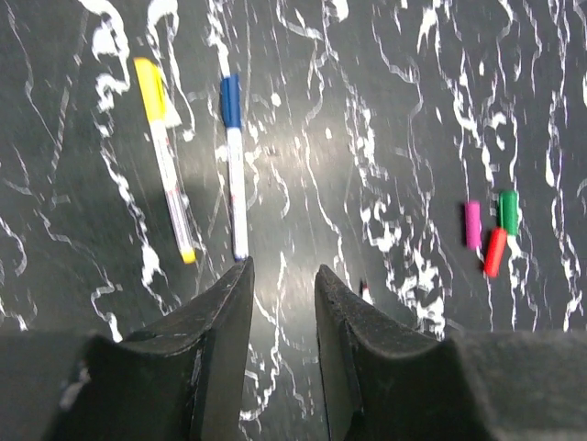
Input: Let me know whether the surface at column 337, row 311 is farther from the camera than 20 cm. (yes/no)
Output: No
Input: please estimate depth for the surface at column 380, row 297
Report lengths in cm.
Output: 31.1 cm from the camera.
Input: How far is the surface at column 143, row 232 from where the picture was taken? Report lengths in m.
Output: Roughly 0.261 m from the viewpoint.
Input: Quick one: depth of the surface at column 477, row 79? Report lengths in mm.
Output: Its depth is about 314 mm.
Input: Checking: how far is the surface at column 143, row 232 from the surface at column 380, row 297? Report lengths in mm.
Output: 200 mm or so.
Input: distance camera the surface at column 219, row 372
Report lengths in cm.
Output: Its depth is about 7.9 cm.
